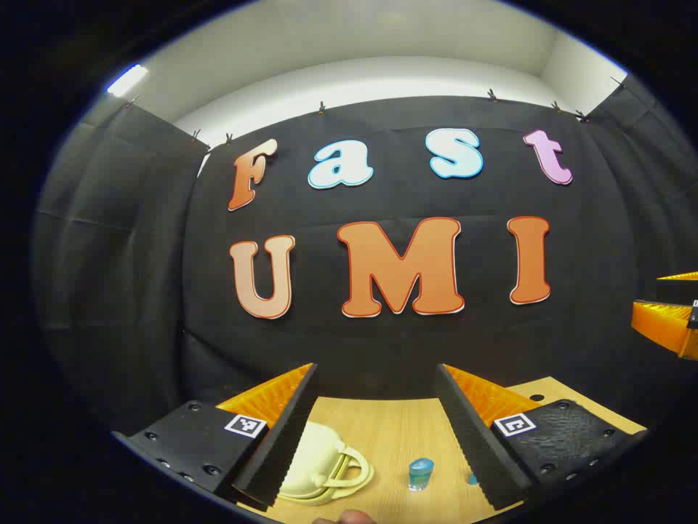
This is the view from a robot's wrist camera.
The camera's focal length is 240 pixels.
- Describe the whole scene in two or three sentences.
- Large letters reading "Fast UMI" hang on a black fabric backdrop, with white wall and ceiling visible above it. Below is a light wooden tabletop holding a pale yellow-green object with a handle and small blue items, partly hidden by gripper jaws with orange parts and square black-and-white markers. Part of another orange and black device shows at the right edge.
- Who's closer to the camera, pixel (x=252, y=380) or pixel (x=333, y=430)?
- pixel (x=333, y=430)
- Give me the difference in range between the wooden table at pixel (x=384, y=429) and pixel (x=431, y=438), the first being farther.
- 9.3 centimeters
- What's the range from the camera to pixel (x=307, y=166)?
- 85.6 centimeters
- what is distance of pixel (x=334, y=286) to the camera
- 77.2 centimeters
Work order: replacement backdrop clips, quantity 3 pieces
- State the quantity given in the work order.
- 3 pieces
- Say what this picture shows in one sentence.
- A fisheye view past two black and orange gripper jaws shows a wooden table with a pale yellow-green handled object and a small blue item, in front of a black curtain with colourful letters on it.
